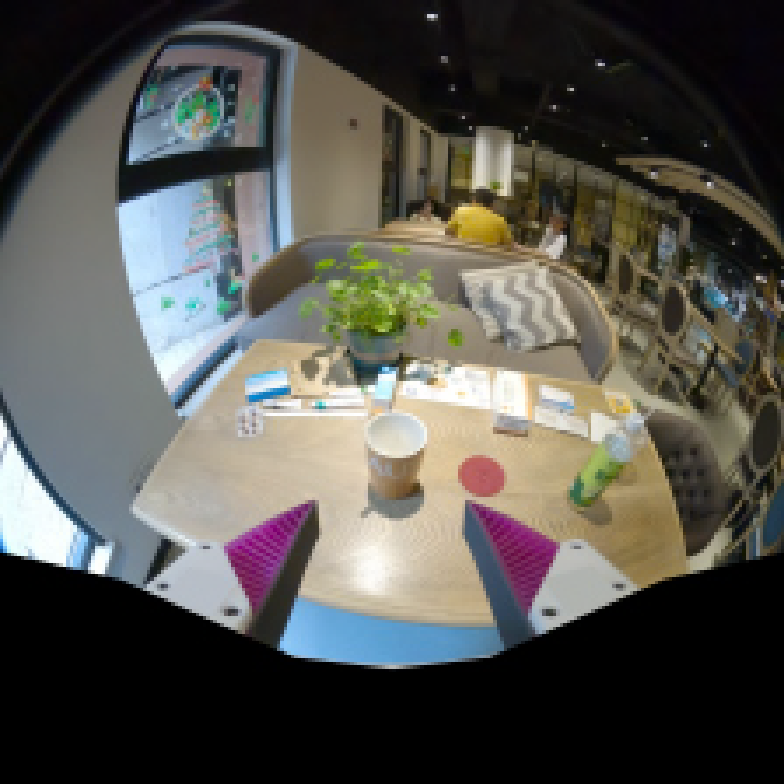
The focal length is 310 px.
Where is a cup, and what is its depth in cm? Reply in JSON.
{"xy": [397, 442], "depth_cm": 48.7}
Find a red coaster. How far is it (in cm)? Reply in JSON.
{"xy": [484, 477], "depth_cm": 52.6}
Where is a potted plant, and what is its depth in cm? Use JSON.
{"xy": [372, 302], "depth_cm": 63.7}
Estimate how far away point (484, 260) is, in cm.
147.6
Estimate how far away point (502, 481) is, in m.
0.519
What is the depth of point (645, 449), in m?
0.568
